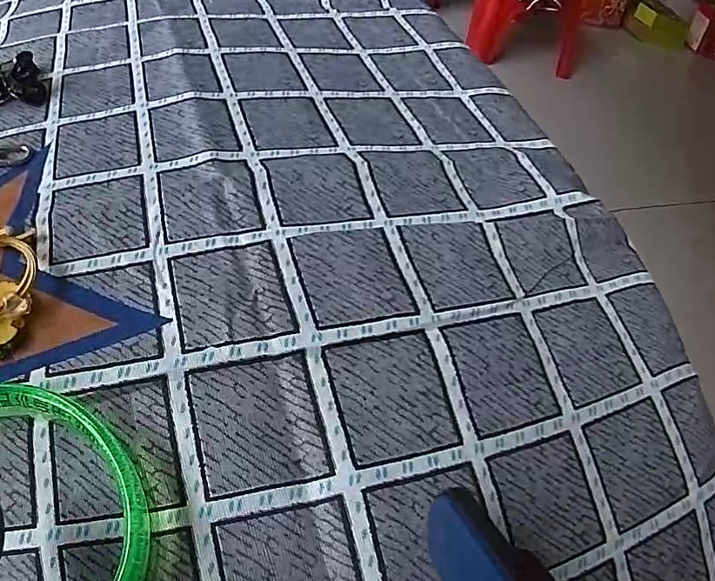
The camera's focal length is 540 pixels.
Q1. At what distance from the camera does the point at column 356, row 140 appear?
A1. 0.218m

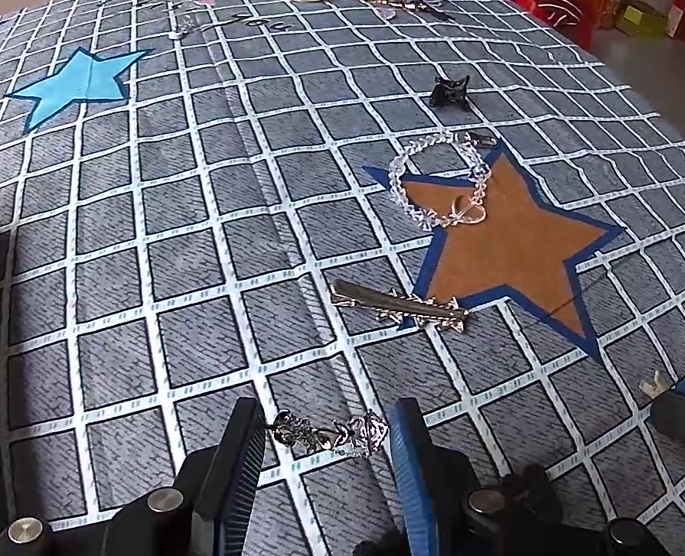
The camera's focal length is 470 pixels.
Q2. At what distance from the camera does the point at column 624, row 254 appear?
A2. 0.246m

